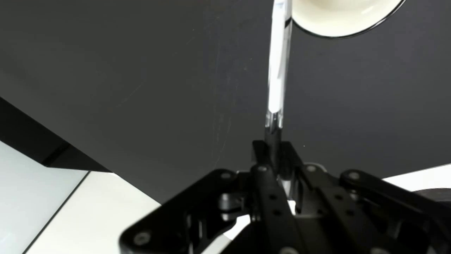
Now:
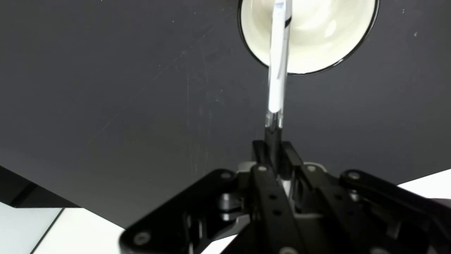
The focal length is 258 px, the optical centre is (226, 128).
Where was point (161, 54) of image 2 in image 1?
[196, 18]
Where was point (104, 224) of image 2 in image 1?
[125, 190]
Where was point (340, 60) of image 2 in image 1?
[378, 22]
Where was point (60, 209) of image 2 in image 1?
[87, 171]
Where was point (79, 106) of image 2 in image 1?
[114, 67]
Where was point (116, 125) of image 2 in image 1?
[146, 89]
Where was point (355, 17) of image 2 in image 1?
out of view
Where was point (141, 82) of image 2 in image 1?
[173, 46]
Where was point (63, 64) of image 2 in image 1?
[103, 24]
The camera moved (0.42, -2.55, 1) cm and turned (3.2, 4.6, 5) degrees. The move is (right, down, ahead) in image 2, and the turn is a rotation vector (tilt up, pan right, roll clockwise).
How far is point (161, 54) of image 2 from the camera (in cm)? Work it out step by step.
In image 1: (196, 18)
Lens distortion: small
With the camera's turn undone = (196, 18) rotated by (-3.2, -4.6, -5) degrees = (167, 37)
Parallax in y = 37 - 54 = -17 px
Pixels from centre = 37 - 128 = -91 px
Depth = (focal length × move down - pixels from centre × move ahead) / parallax = (258 × (-2.55) - (-91) × 1) / (-17) = (-657.9 - (-91)) / (-17) = -566.9 / (-17) = 33.3 cm
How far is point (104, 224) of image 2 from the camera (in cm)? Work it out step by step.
In image 1: (125, 190)
Lens distortion: small
With the camera's turn undone = (125, 190) rotated by (-3.2, -4.6, -5) degrees = (105, 218)
Parallax in y = 218 - 224 = -6 px, too small to triangulate
Estimated depth ≈ 133.5 cm
